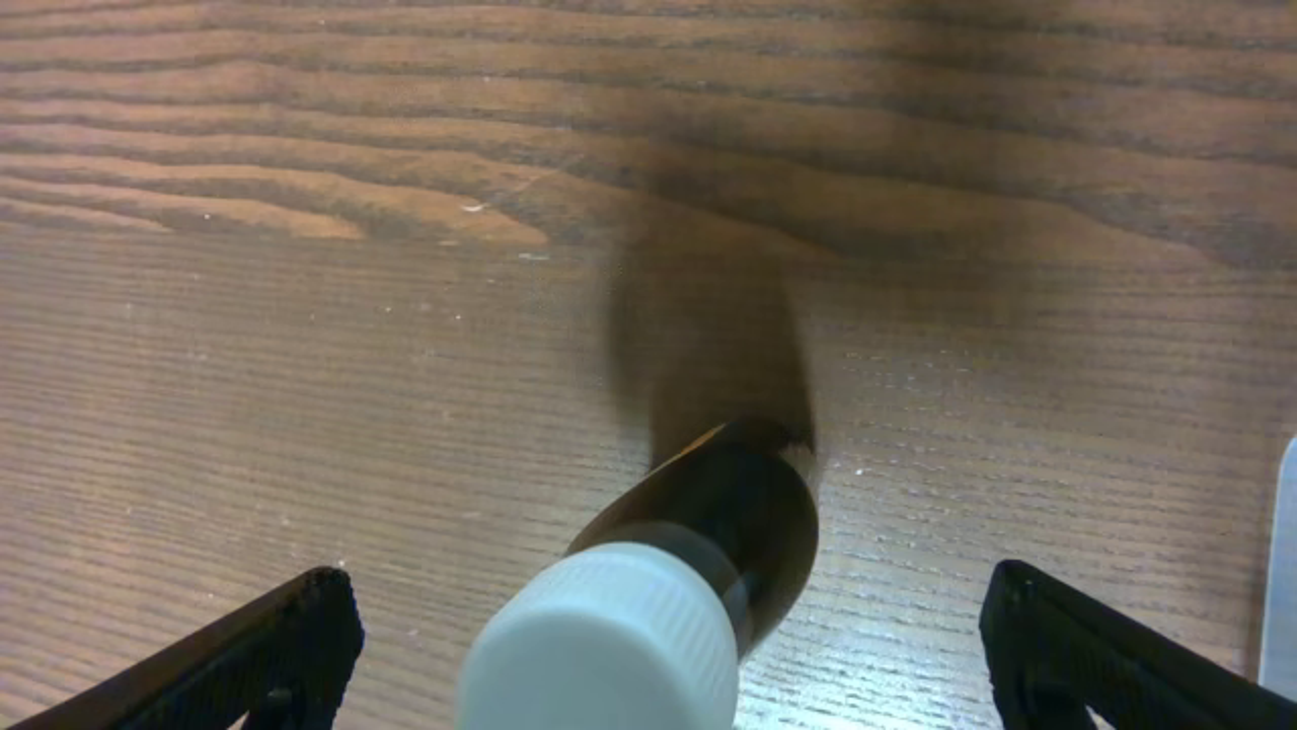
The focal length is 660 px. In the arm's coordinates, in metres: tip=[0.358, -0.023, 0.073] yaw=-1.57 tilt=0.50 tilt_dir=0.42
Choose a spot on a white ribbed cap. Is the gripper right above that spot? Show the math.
White ribbed cap: pixel (606, 649)
Where the gripper would land: (646, 600)
Offset right in the image ~ -0.002 m
Offset up in the image ~ -0.001 m
Image right, in the arm's axes = (cos(yaw), sin(yaw)) = (cos(-1.57), sin(-1.57)) = (0.001, -1.000)
Image up, in the arm's axes = (-sin(yaw), cos(yaw)) = (1.000, 0.001)
Move = offset right * image right + offset up * image up = -0.002 * (0.001, -1.000) + (-0.001) * (1.000, 0.001) = (-0.001, 0.002) m
Target = tip + move = (0.358, -0.023) + (-0.001, 0.002) = (0.357, -0.021) m
Length of the move = sqrt((-0.001)**2 + 0.002**2) = 0.002 m
Lined up (within 0.02 m)? 0.002 < 0.02, so yes
